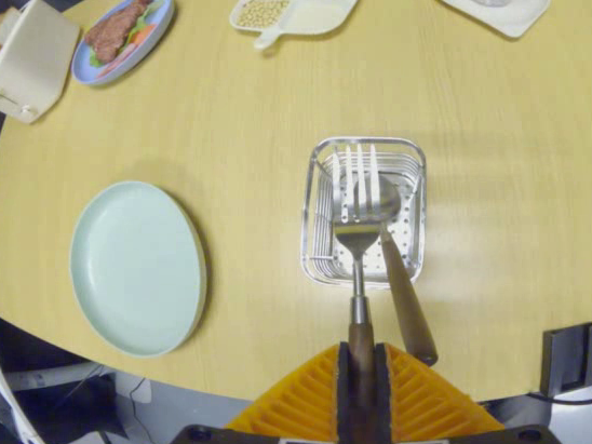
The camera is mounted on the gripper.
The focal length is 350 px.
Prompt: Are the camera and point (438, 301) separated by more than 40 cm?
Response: No.

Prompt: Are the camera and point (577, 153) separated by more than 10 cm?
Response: Yes.

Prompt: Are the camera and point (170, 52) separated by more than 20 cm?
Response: Yes.

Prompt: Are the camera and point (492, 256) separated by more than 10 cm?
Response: Yes.

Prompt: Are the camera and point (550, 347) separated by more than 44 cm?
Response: No.

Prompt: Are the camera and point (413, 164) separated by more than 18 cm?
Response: Yes.

